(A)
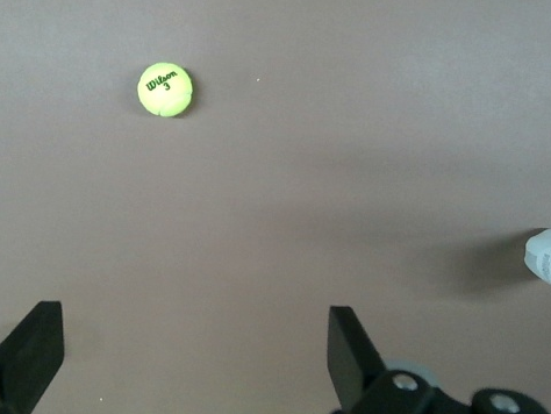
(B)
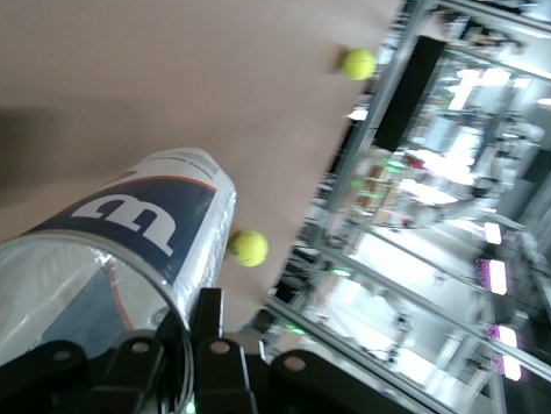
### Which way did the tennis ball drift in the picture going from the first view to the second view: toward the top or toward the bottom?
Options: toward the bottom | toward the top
toward the bottom

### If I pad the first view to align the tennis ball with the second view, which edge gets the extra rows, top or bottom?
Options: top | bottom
top

